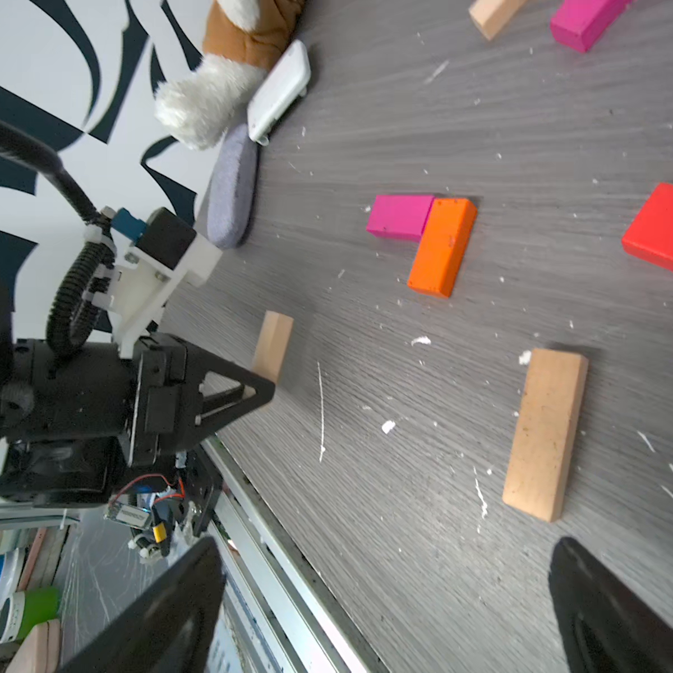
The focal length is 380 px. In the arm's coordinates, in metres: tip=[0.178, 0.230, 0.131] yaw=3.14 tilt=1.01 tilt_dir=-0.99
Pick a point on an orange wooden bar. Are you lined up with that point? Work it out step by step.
Orange wooden bar: pixel (442, 247)
Where the gripper would land if lowered vertically: (550, 519)
Gap right in the picture ≈ -0.050 m
Gap up in the picture ≈ 0.151 m
Picture right, in the arm's axes = (cos(yaw), sin(yaw)) = (cos(3.14), sin(3.14)) = (-1.000, 0.002)
Picture up, in the arm's axes = (-sin(yaw), cos(yaw)) = (-0.002, -1.000)
Move = gap right · picture right + gap up · picture up = -0.050 · (-1.000, 0.002) + 0.151 · (-0.002, -1.000) = (0.050, -0.151) m
Target = tip + move = (0.178, 0.230) + (0.050, -0.151) = (0.228, 0.079) m
Length of the move = √(0.050² + (-0.151)²) = 0.159 m
Lined up (within 0.02 m)? 0.159 ≥ 0.02, so no
